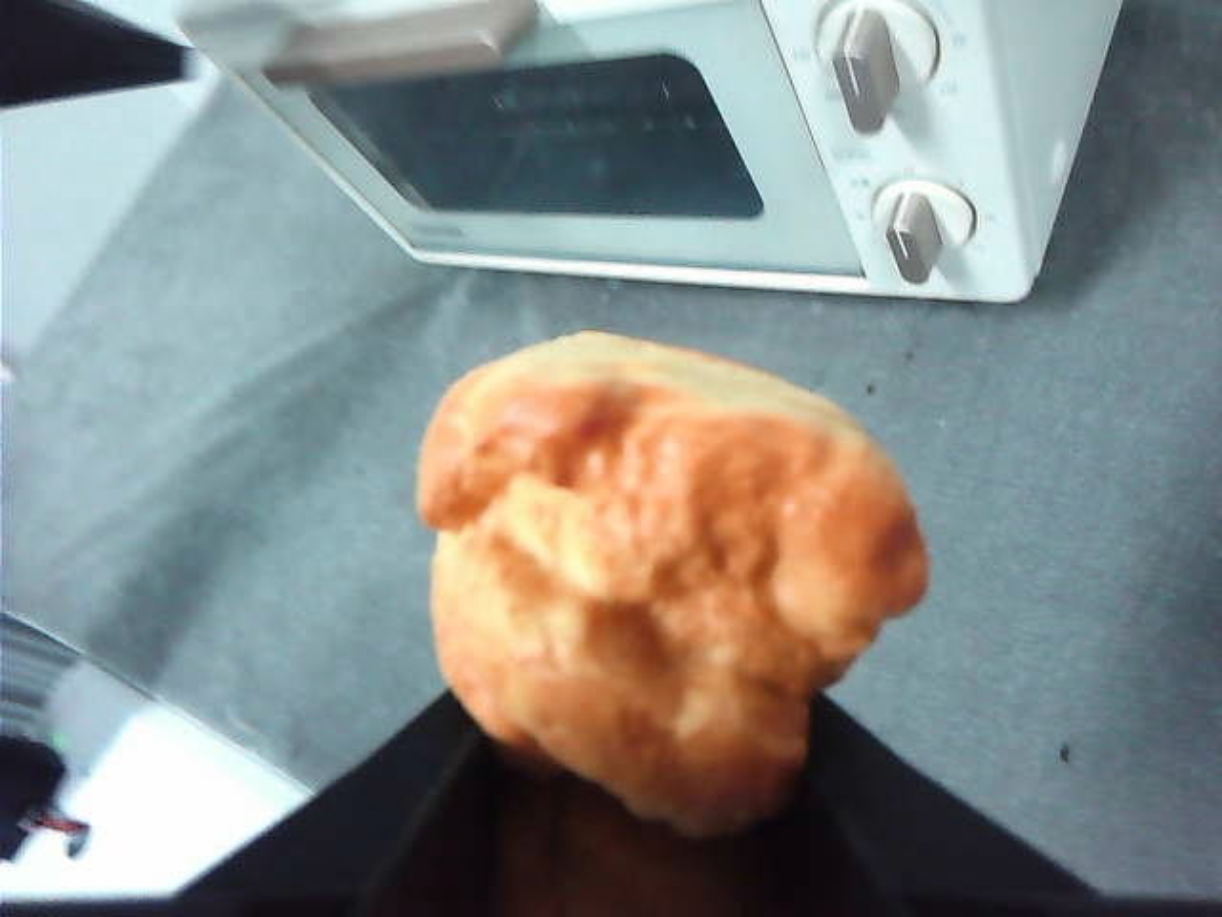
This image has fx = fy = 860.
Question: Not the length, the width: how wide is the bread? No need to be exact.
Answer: About 5 cm

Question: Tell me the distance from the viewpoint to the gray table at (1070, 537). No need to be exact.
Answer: About 32 cm

